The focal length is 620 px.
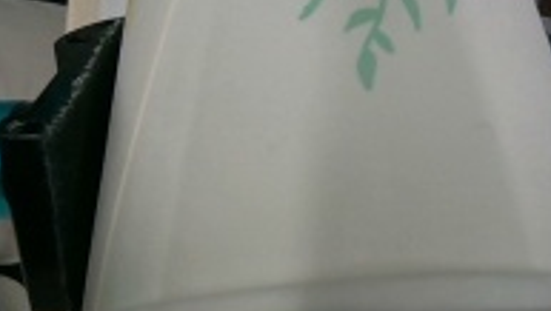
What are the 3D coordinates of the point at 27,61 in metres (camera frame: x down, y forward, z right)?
(-0.058, 0.377, -0.153)

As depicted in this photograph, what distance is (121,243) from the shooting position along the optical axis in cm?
6.1

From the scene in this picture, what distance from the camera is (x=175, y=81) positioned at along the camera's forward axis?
60 millimetres

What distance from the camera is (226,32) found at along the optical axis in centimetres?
5.9

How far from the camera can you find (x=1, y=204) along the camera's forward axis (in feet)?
0.238

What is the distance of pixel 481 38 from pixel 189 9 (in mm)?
29

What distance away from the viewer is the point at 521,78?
0.062 meters

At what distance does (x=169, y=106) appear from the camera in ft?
0.197

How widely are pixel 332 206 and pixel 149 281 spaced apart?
0.71 inches

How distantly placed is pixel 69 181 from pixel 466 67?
0.152 feet

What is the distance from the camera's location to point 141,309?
0.186 ft

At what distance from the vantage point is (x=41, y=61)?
0.377 meters

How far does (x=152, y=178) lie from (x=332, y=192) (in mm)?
18

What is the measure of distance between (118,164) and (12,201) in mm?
15

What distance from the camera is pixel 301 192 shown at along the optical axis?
2.09 inches

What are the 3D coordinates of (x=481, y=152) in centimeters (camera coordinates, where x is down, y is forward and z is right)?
(0.0, 5.7, 1.9)

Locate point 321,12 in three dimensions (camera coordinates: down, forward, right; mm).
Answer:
(-13, 57, 4)
